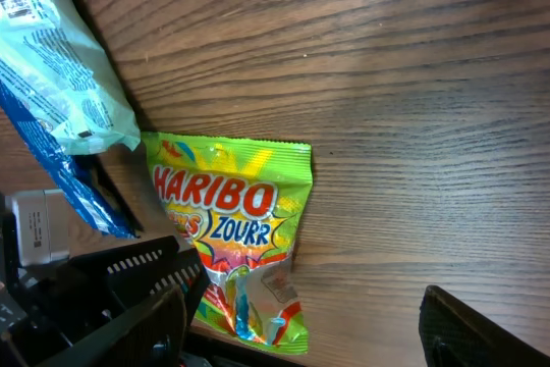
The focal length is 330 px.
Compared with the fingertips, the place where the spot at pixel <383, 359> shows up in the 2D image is lower.
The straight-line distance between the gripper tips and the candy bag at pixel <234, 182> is 5.6 in.
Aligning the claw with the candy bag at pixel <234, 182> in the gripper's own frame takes 1.8 in to the left and 0.9 in down.
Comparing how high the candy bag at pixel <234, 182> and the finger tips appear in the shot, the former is higher.
